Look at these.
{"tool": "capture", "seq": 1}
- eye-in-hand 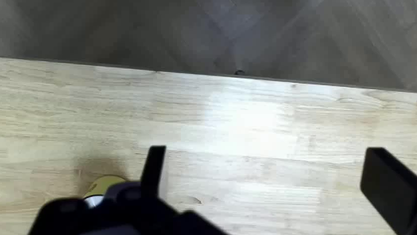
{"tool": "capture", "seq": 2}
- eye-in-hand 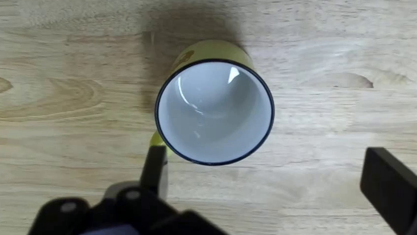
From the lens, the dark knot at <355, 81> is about 0.373 m away.
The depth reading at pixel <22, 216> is 0.452 m.
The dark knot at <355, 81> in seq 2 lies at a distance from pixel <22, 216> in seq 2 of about 0.422 m.
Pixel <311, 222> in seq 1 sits 0.696 m from the camera.
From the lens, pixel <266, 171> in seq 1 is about 0.662 m away.
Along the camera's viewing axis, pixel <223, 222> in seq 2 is 0.455 m out.
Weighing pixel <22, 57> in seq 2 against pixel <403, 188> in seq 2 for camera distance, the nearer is pixel <403, 188> in seq 2.
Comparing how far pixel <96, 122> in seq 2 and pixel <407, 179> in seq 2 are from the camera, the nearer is pixel <407, 179> in seq 2.
